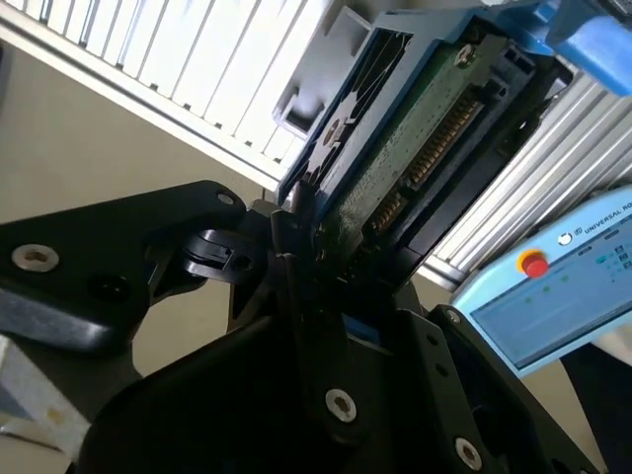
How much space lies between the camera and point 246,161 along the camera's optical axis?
1.598ft

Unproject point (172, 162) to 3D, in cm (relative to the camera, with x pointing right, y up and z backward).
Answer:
(-47.6, 24.3, -131.0)

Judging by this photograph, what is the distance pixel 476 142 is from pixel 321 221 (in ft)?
0.179

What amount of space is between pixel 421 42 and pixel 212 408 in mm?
112

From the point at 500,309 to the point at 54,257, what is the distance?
0.583 m

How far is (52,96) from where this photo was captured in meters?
1.208

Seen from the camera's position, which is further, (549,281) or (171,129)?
(549,281)

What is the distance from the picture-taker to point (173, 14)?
40.7 centimetres

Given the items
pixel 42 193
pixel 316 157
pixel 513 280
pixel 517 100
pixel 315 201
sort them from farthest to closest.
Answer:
pixel 42 193, pixel 513 280, pixel 316 157, pixel 315 201, pixel 517 100

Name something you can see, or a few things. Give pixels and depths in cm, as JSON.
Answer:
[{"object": "light-blue teach pendant", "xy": [553, 297], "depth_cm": 55.0}]

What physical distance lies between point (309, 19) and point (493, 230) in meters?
0.351

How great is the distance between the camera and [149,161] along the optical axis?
131.0cm

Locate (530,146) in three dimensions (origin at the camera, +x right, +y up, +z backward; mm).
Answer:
(259, 106, -465)

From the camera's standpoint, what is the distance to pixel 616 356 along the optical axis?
866 millimetres

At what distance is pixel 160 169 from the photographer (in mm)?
1324

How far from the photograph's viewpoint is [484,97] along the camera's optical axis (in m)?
0.091

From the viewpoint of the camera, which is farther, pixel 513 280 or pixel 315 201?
pixel 513 280

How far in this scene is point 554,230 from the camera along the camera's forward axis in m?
0.488
